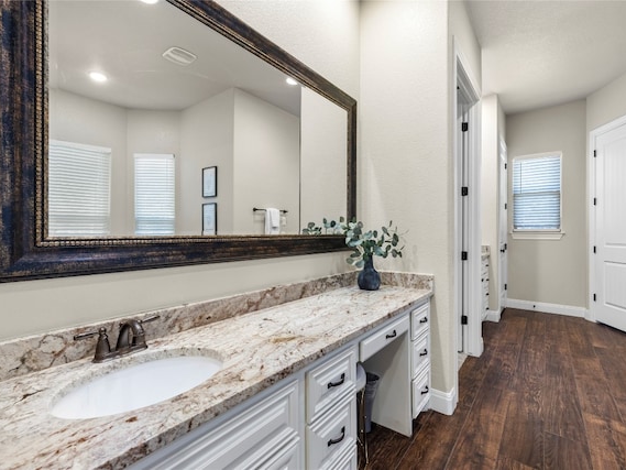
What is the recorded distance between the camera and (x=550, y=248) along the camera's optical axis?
4599 millimetres

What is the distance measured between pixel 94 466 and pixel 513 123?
5.91 meters

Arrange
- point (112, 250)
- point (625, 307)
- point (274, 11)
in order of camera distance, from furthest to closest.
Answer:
point (625, 307) → point (274, 11) → point (112, 250)

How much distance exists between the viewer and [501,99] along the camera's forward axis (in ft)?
14.2

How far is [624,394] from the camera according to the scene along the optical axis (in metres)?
2.32

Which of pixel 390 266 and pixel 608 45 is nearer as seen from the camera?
pixel 390 266

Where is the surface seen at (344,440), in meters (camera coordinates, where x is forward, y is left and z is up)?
(1.25, -0.12, -0.80)

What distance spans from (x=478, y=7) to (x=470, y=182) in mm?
1373

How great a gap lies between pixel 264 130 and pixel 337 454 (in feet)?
4.90

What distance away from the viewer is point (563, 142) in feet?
14.7

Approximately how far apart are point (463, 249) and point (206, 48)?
100.0 inches

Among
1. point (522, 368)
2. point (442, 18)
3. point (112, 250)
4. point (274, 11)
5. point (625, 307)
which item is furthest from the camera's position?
point (625, 307)

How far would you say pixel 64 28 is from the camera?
3.13 feet

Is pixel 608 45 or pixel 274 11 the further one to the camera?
pixel 608 45

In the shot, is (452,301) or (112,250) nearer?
(112,250)

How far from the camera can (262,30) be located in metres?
1.60

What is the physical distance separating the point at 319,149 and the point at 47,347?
1.64 meters

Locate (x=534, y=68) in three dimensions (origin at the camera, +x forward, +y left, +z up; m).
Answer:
(3.52, -2.42, 1.82)

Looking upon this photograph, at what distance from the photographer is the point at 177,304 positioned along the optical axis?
1.23 metres

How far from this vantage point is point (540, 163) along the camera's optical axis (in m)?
4.68

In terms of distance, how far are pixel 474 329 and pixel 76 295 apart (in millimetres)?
3080

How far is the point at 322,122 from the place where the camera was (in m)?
2.07

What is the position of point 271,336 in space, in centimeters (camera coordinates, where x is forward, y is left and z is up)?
(117, 15, -37)
